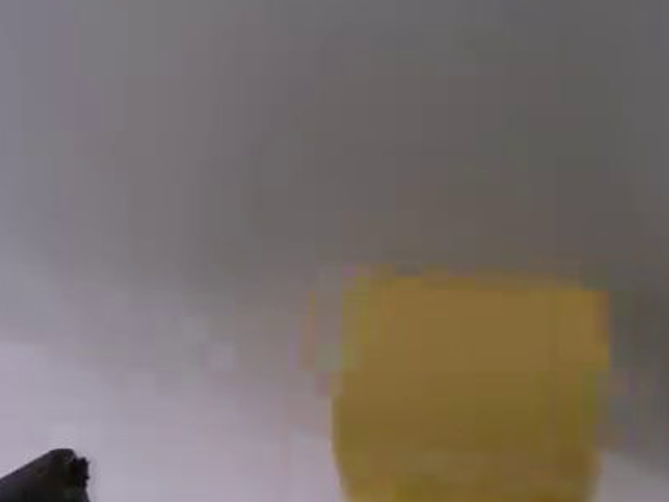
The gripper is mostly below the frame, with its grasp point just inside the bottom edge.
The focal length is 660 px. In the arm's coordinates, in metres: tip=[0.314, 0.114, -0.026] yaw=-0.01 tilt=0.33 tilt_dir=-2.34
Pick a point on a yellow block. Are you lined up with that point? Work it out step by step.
Yellow block: at (472, 404)
Where the gripper would land: (402, 484)
Offset right in the image ≈ 0.009 m
Offset up in the image ≈ 0.022 m
Image right, in the arm's axes = (cos(yaw), sin(yaw)) = (cos(-0.01), sin(-0.01)) = (1.000, -0.010)
Image up, in the arm's axes = (-sin(yaw), cos(yaw)) = (0.010, 1.000)
Move = offset right × image right + offset up × image up = 0.009 × (1.000, -0.010) + 0.022 × (0.010, 1.000) = (0.009, 0.022) m
Target = tip + move = (0.314, 0.114) + (0.009, 0.022) = (0.323, 0.136) m
Length of the move = √(0.009² + 0.022²) = 0.024 m
Lined up (within 0.02 m)? 0.024 ≥ 0.02, so no
